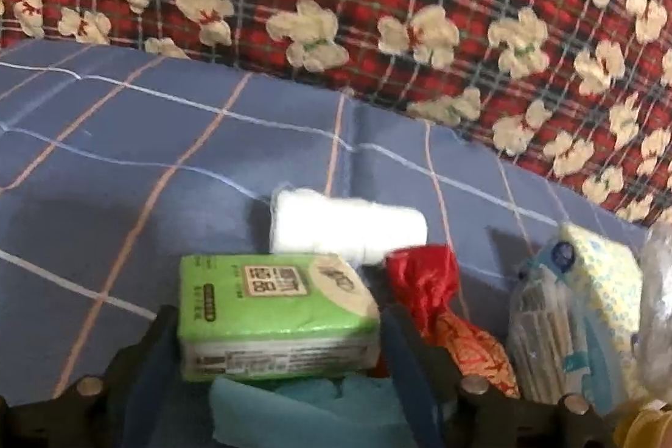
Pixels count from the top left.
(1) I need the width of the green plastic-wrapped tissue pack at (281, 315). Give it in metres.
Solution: 0.063
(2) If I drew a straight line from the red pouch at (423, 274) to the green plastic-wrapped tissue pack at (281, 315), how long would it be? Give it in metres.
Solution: 0.081
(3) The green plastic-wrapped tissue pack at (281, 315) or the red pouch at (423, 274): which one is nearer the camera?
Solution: green plastic-wrapped tissue pack
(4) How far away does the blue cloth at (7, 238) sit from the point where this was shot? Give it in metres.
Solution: 0.147
